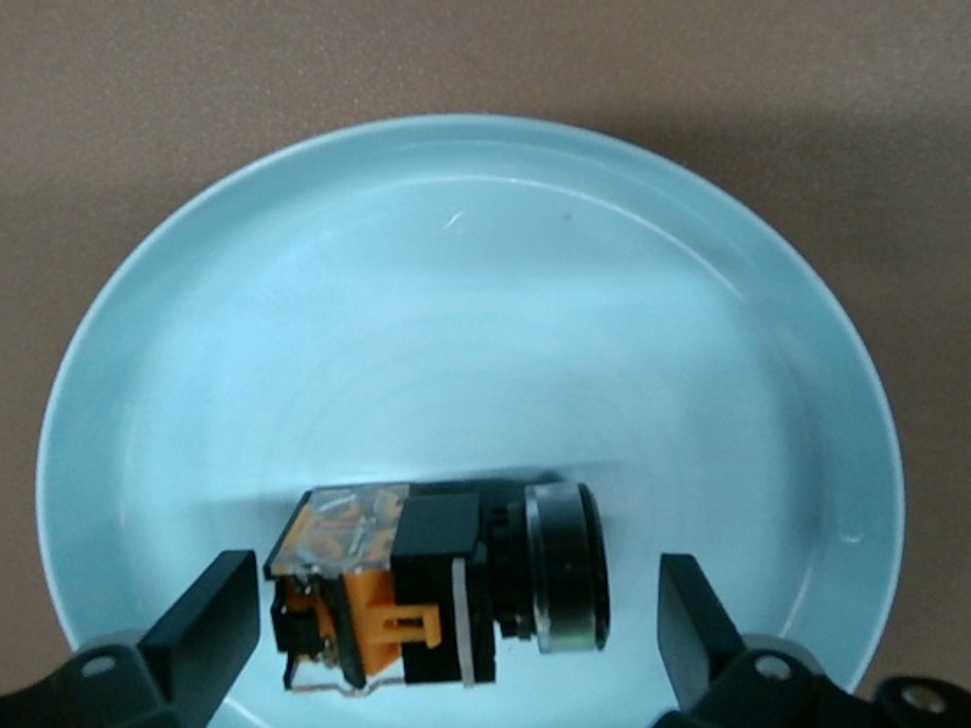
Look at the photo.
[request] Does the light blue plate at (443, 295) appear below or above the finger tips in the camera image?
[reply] Above
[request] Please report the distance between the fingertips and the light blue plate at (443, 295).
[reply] Approx. 2.9 inches
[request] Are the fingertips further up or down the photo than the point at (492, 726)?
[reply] Up
